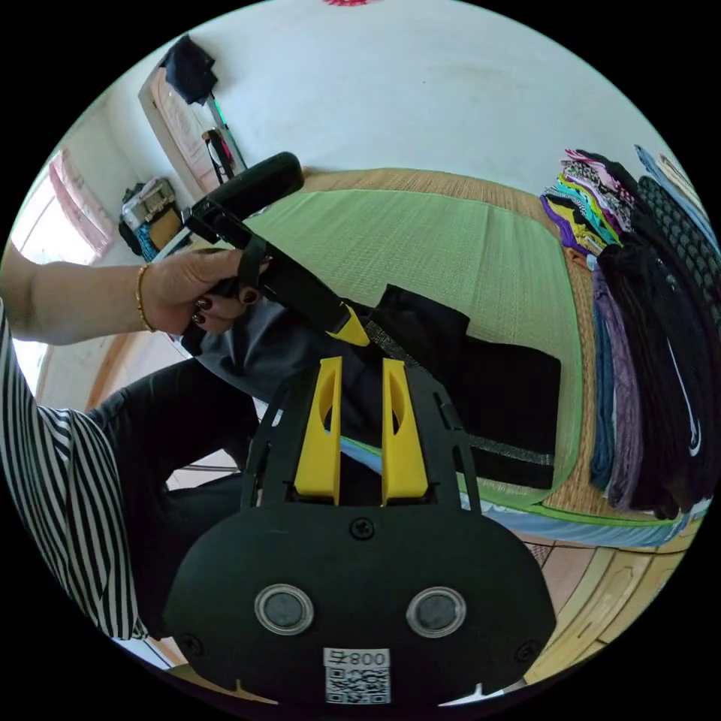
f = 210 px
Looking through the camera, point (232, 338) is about 46.1 centimeters away.
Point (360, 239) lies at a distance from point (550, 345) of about 60.9 centimeters.
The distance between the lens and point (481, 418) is 33.0 centimeters.
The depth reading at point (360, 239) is 60.6 centimeters.
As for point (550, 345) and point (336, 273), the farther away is point (336, 273).
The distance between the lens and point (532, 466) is 27.2 centimeters.
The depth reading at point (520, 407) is 31.8 centimeters.
